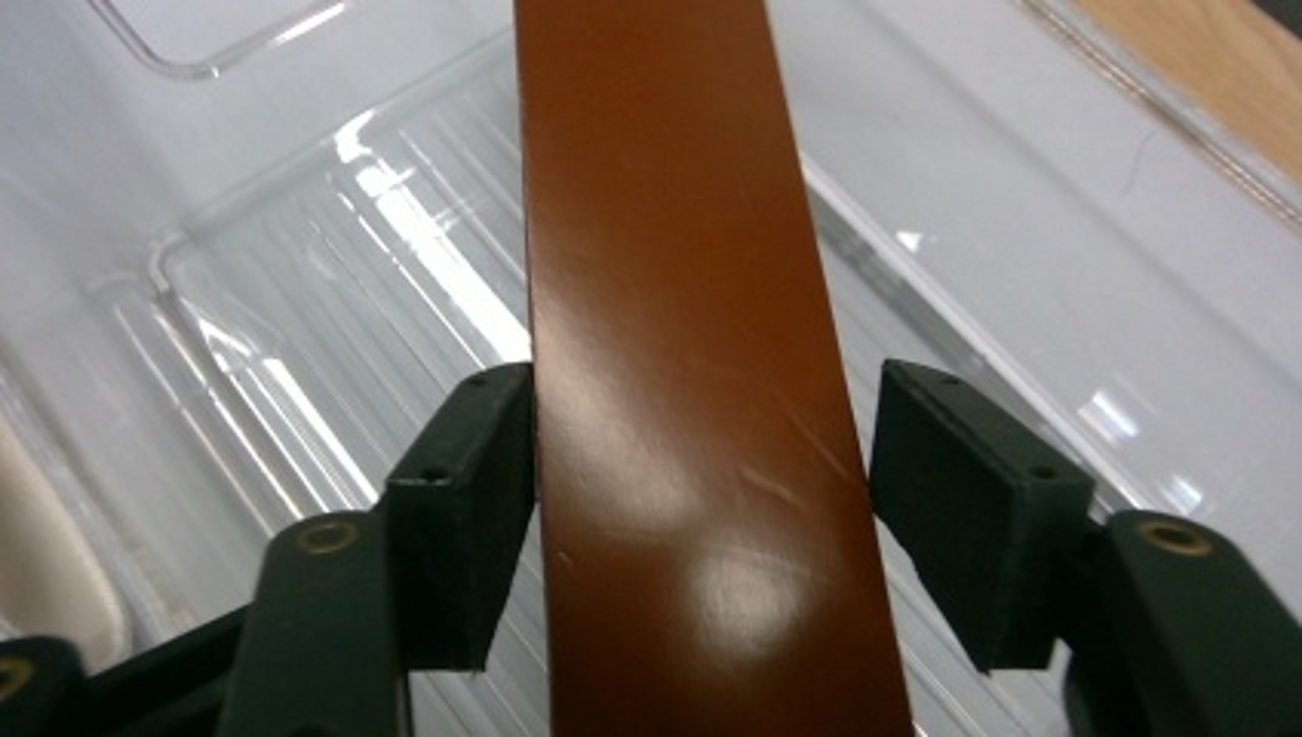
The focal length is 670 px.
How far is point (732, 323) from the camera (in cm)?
9.3
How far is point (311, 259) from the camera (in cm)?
16.5
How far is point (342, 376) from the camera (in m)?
0.157
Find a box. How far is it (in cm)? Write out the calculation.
Position in the image: (677, 290)
Edge pixels: (535, 379), (838, 360)
Size in pixels = √((838 − 535)² + (379 − 360)²) = 304 px
True size ≈ 4.1 cm
Distance from the camera = focal length × true size / size in pixels = 670 × 4.1 / 304 = 9.0 cm
